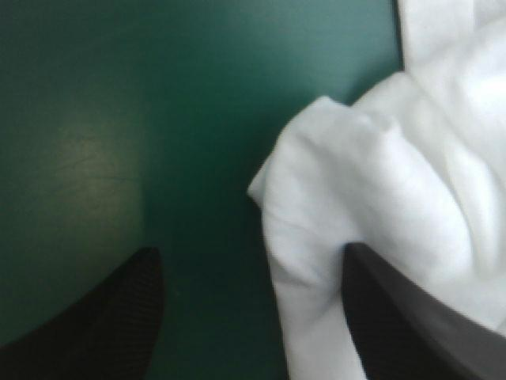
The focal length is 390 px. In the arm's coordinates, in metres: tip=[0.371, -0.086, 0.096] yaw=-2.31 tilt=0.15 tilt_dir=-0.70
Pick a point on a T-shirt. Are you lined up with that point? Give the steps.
T-shirt: at (379, 182)
Where the gripper would land: (254, 255)
Offset right in the picture: about 0.035 m
Offset up in the picture: about 0.029 m
Picture right, in the arm's axes = (cos(yaw), sin(yaw)) = (cos(-2.31), sin(-2.31)) = (-0.674, -0.739)
Picture up, in the arm's axes = (-sin(yaw), cos(yaw)) = (0.739, -0.674)
Move = offset right * picture right + offset up * picture up = 0.035 * (-0.674, -0.739) + 0.029 * (0.739, -0.674) = (-0.002, -0.045) m
New position = tip + move = (0.371, -0.086) + (-0.002, -0.045) = (0.369, -0.131) m
Distance to move = sqrt((-0.002)^2 + (-0.045)^2) = 0.045 m
Lined up (within 0.02 m)? 0.045 >= 0.02, so no
